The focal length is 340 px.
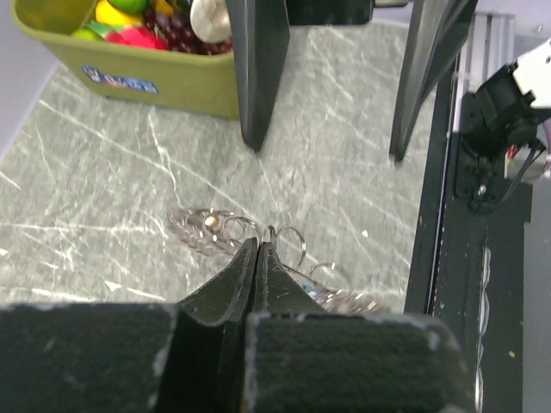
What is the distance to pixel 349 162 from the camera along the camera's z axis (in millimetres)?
548

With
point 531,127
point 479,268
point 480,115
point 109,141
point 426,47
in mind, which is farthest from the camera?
point 109,141

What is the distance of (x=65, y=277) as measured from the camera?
509 mm

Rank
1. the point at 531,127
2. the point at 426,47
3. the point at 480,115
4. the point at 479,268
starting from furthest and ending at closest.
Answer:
the point at 480,115 → the point at 479,268 → the point at 531,127 → the point at 426,47

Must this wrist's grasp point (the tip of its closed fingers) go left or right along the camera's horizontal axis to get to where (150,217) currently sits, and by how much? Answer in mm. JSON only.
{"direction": "left", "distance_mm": 191}

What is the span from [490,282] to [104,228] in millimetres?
581

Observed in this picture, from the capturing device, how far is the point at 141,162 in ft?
1.869

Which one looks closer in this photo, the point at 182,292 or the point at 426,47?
the point at 426,47

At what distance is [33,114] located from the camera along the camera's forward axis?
0.616 meters

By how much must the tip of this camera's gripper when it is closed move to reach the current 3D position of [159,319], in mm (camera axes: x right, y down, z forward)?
(-5, -7, -116)

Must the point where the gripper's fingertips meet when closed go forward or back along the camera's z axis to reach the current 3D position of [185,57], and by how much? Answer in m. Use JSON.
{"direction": "forward", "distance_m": 0.275}

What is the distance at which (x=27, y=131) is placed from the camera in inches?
23.78

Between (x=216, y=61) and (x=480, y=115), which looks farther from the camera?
(x=480, y=115)

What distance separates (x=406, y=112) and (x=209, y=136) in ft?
1.643

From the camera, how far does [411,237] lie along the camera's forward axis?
501 mm

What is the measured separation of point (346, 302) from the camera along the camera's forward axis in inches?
18.66

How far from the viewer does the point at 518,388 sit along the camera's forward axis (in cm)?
42.3

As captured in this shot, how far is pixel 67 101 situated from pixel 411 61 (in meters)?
0.686

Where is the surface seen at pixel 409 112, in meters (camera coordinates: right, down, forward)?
(0.045, -0.032, 0.113)

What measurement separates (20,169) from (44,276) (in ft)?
0.675

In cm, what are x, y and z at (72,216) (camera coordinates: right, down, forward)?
(-32.8, 1.3, 54.3)

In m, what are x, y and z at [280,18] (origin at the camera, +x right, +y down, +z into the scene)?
(0.003, -0.081, 0.143)

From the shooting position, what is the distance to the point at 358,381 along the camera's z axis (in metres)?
0.029

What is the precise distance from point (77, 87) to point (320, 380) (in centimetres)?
75.2

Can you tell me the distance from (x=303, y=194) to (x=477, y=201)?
10.36 inches

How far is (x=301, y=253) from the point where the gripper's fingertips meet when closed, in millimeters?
358

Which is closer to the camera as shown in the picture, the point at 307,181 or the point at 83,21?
the point at 307,181
